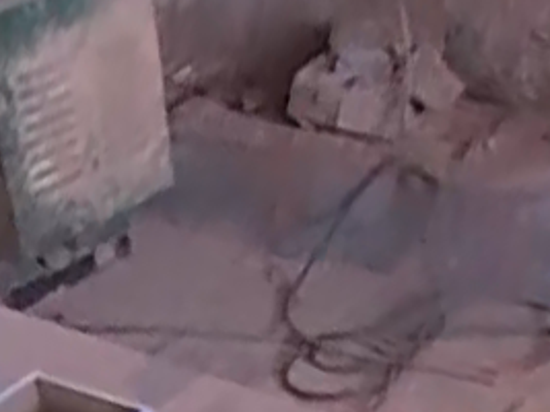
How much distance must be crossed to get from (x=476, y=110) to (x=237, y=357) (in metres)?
0.780

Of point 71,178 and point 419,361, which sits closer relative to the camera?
point 419,361

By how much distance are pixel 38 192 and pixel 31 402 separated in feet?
6.177

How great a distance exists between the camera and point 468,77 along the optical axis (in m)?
2.828

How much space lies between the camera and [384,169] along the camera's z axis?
9.125 ft

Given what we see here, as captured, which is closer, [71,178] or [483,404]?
[483,404]

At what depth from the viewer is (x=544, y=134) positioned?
103.26 inches

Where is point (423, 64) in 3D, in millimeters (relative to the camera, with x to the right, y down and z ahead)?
(336, -321, 2947)

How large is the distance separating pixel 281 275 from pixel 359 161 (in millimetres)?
359

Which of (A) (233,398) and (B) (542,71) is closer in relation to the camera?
(A) (233,398)

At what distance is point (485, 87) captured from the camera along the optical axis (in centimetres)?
279.8

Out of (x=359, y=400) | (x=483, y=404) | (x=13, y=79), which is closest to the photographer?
(x=483, y=404)

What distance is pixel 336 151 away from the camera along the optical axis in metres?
2.716

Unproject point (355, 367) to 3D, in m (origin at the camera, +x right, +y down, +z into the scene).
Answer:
(0.152, 0.308, 2.455)

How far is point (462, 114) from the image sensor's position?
2.825m

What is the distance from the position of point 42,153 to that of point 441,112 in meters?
0.885

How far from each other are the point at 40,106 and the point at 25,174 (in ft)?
0.532

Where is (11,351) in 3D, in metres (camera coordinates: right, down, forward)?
(-0.231, 0.127, 1.104)

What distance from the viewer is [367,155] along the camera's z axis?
269.0 cm

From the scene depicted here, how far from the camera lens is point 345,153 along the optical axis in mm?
2679

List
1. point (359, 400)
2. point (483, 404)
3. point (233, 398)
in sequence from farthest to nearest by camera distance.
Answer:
point (359, 400) → point (483, 404) → point (233, 398)

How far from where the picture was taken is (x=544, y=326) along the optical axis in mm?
2368
